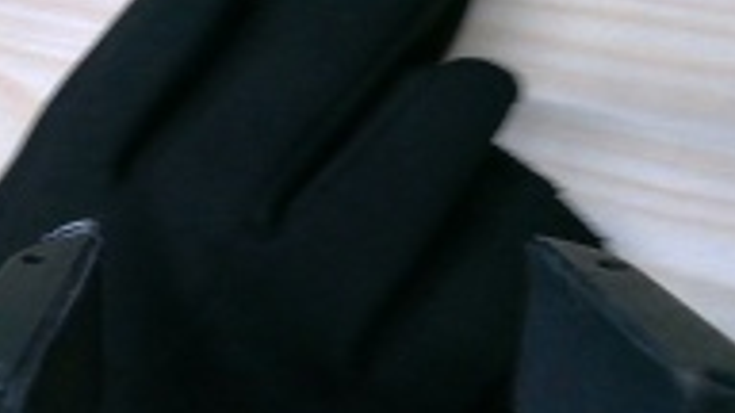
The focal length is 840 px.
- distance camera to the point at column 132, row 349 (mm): 145
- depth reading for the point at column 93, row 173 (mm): 164
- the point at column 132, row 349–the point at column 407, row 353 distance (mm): 50
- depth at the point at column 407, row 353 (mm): 133
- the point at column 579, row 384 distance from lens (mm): 87
